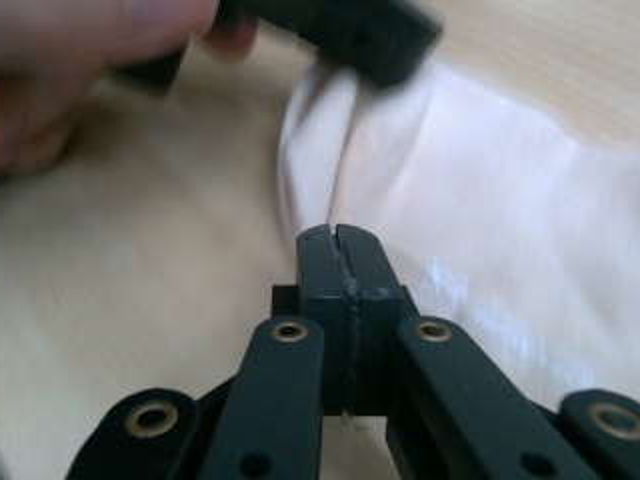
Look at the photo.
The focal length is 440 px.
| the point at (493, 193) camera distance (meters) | 0.12 |
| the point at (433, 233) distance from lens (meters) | 0.12 |
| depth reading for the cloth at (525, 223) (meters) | 0.12 |
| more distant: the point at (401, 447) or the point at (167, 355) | point at (167, 355) |
